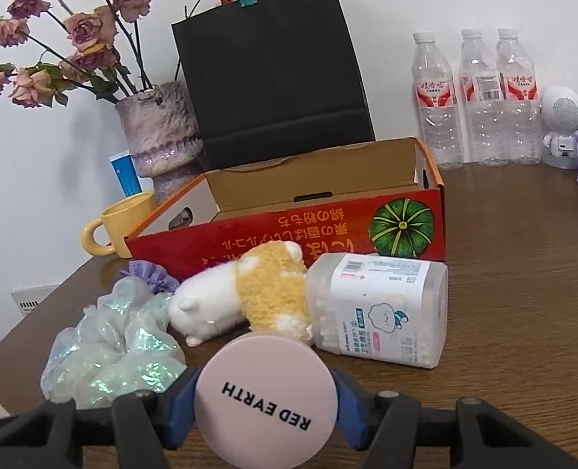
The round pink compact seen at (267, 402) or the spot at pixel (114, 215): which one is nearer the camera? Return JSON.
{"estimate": "round pink compact seen at (267, 402)"}
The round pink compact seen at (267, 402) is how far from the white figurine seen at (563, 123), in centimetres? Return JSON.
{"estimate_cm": 61.7}
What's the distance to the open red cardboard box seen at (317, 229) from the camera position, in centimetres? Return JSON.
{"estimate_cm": 33.9}
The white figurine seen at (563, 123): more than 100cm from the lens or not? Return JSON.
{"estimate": false}
